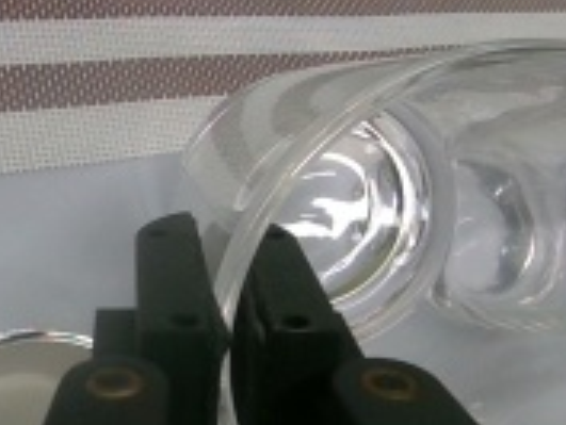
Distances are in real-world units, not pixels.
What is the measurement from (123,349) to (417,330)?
150 mm

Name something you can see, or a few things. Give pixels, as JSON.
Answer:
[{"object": "clear glass", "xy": [500, 202]}]

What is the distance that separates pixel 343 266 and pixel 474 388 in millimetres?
68

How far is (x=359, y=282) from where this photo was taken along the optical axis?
19.9cm

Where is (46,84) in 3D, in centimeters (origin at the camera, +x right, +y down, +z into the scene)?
(-5.7, -3.1, 16.2)

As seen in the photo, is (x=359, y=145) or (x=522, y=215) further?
(x=522, y=215)

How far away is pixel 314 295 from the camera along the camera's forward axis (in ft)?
0.29

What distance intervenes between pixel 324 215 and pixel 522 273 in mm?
67

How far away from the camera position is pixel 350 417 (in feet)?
0.23

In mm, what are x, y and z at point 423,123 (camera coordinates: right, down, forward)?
(36, -24, 197)

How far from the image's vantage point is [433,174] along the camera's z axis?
0.663ft

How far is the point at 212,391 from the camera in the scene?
0.08 metres

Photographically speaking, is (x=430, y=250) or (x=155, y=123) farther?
(x=430, y=250)

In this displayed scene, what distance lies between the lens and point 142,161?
0.570 ft

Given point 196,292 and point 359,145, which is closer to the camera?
point 196,292

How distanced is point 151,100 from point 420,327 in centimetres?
10.6

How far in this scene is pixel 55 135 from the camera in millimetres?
161

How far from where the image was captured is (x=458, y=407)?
0.244 ft
